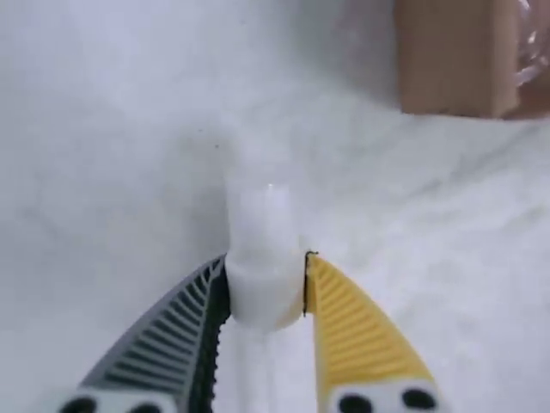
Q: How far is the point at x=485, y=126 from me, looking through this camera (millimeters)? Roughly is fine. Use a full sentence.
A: The distance between the lens and the point at x=485, y=126 is 136mm.
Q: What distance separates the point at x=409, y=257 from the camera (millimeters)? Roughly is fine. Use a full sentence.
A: From the viewpoint of this photo, the point at x=409, y=257 is 144mm away.
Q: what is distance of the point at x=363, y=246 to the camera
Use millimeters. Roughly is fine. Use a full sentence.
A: The camera is separated from the point at x=363, y=246 by 143mm.
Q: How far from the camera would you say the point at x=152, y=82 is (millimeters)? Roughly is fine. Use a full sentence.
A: The range from the camera to the point at x=152, y=82 is 132mm.
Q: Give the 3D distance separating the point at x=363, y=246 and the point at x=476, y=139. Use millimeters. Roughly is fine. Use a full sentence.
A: Measured in 3D, the distance from the point at x=363, y=246 to the point at x=476, y=139 is 54mm.
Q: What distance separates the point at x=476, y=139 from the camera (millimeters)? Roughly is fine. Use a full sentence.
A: The point at x=476, y=139 has a depth from the camera of 137mm.
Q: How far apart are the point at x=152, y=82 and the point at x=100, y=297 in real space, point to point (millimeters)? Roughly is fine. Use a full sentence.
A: From the point at x=152, y=82 to the point at x=100, y=297 it is 79mm.
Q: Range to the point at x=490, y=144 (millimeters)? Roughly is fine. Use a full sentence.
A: The point at x=490, y=144 is at a depth of 137mm.
